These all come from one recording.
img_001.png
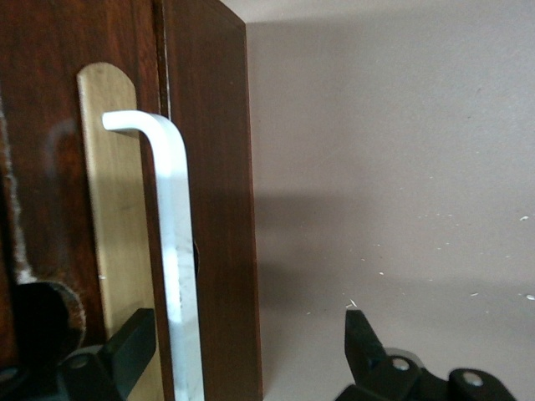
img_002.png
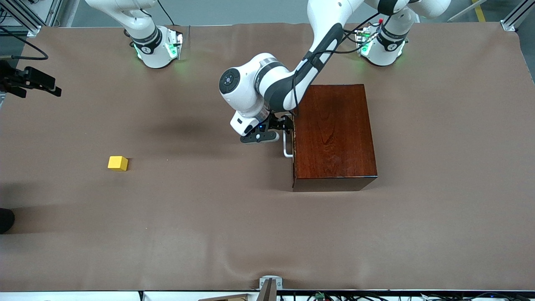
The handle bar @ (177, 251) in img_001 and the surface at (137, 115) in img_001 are 57 mm apart.
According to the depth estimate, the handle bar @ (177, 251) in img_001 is 131 mm from the camera.
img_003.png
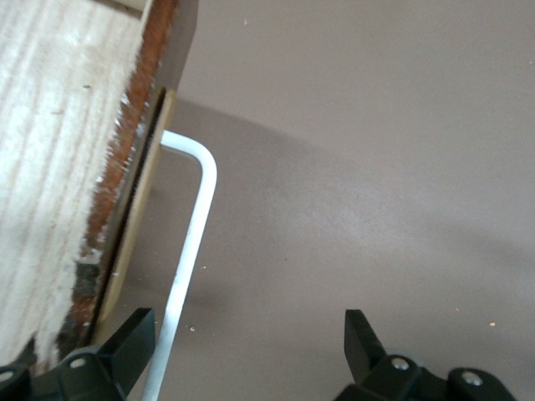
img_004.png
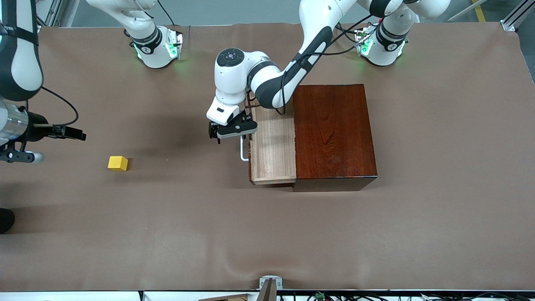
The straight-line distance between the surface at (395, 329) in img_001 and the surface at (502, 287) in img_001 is 81 mm.
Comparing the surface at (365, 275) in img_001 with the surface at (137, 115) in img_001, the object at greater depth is the surface at (365, 275) in img_001.
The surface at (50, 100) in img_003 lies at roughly 168 mm from the camera.
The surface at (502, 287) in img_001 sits 224 mm from the camera.
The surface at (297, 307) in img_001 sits 284 mm from the camera.
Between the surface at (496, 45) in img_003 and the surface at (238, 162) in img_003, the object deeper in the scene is the surface at (496, 45) in img_003.
